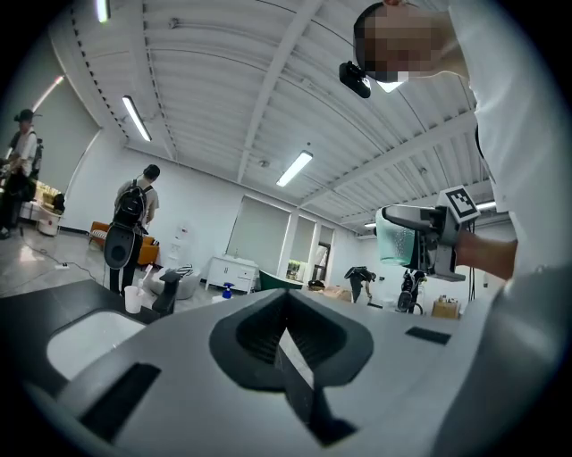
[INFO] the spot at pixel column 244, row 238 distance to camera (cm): 352.7
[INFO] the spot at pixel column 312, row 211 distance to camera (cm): 419.7
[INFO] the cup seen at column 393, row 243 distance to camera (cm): 18.8
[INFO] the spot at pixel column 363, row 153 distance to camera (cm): 181.6
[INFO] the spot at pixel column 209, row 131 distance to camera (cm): 200.2
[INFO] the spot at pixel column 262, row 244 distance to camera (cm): 371.7
